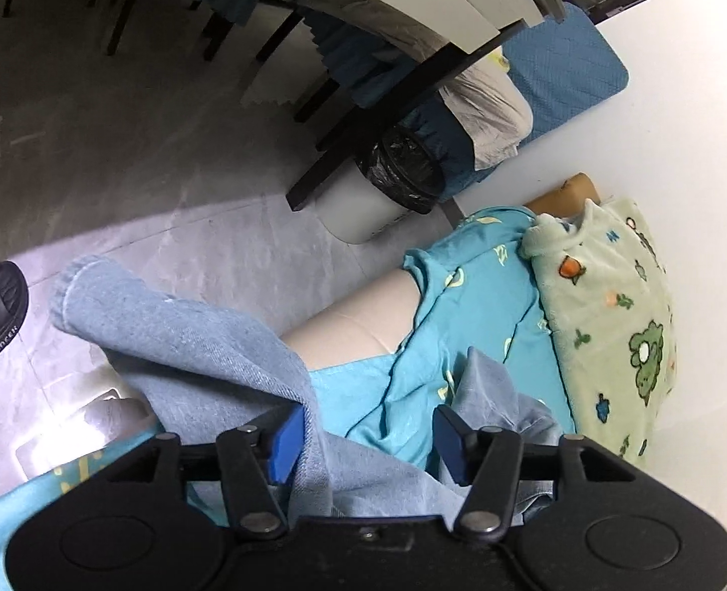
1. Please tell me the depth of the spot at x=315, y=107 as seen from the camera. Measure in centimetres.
I'd estimate 97.8 cm.
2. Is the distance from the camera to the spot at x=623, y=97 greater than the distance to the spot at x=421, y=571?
yes
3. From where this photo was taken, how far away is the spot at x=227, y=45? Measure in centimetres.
Close to 94.3 cm.
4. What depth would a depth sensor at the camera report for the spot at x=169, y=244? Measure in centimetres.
63.2 cm, roughly.
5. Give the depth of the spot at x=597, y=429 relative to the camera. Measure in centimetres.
Roughly 59.5 cm from the viewpoint.
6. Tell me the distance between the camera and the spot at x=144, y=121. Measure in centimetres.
67.2 cm from the camera.
